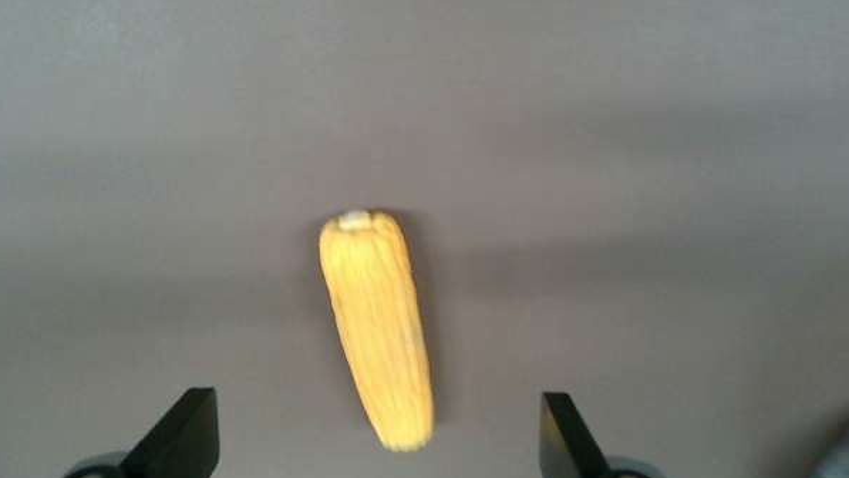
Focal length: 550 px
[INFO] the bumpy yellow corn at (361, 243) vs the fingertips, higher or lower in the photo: Higher.
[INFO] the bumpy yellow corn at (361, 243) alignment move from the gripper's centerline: Left by 0.020 m and up by 0.021 m.
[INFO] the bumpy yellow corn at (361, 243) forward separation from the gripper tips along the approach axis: 0.148 m.
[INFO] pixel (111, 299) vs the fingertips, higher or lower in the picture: Higher.
